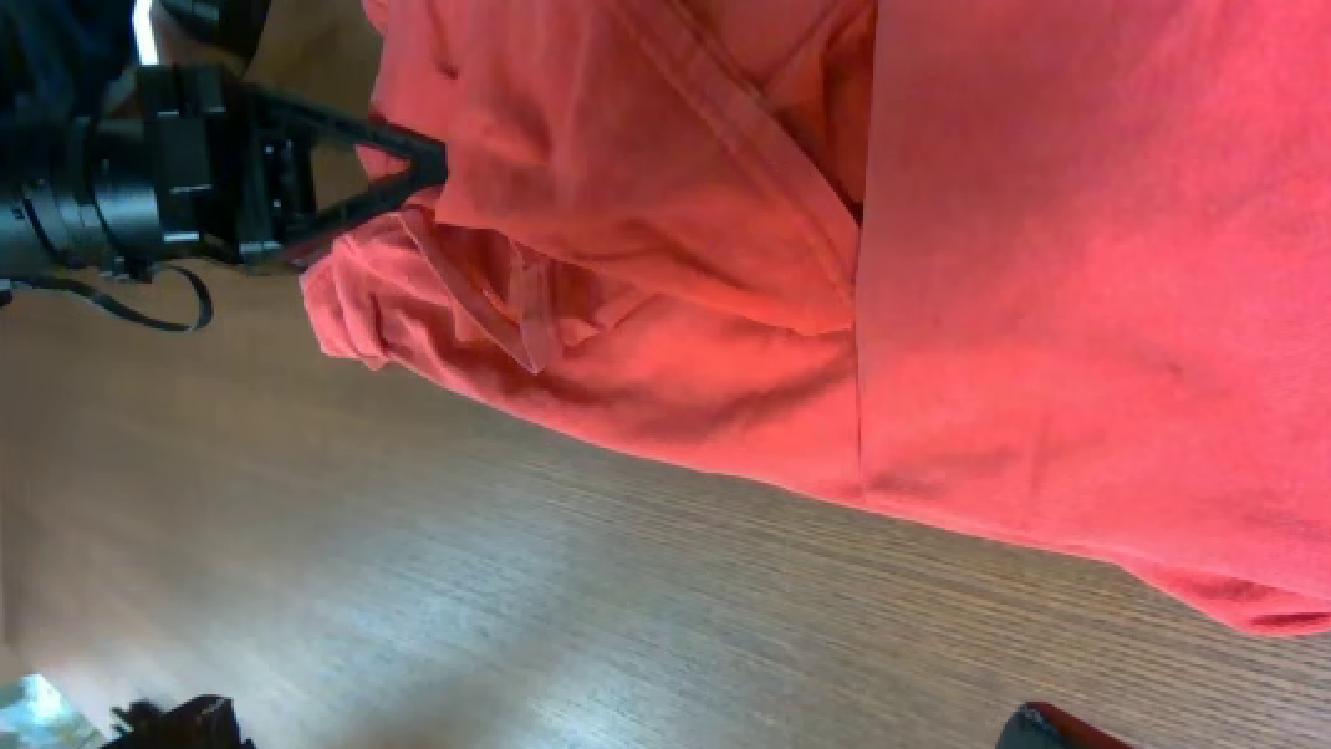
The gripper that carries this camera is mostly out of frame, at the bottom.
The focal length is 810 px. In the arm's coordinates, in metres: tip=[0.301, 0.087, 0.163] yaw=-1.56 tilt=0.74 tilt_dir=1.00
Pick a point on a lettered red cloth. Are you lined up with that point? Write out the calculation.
Lettered red cloth: at (1083, 364)
Where the gripper would land if lowered vertically: (992, 544)
Gap right in the picture ≈ 0.025 m
Gap up in the picture ≈ 0.051 m
Picture right, in the arm's axes = (cos(yaw), sin(yaw)) = (cos(-1.56), sin(-1.56)) = (0.011, -1.000)
Picture up, in the arm's axes = (-sin(yaw), cos(yaw)) = (1.000, 0.011)
Move = gap right · picture right + gap up · picture up = 0.025 · (0.011, -1.000) + 0.051 · (1.000, 0.011) = (0.051, -0.024) m
Target = tip + move = (0.301, 0.087) + (0.051, -0.024) = (0.352, 0.063) m
Distance to move = √(0.051² + (-0.024)²) = 0.056 m
Lined up (within 0.02 m)? 0.056 ≥ 0.02, so no
